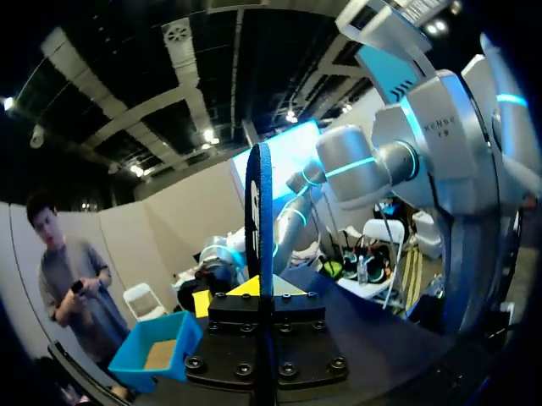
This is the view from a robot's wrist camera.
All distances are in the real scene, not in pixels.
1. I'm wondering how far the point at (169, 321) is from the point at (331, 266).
It comes to 166.8 cm.
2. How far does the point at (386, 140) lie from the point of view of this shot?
That's 45.3 cm.
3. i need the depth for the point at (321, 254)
Maybe 166.2 cm.
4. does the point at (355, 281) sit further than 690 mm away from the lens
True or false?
true
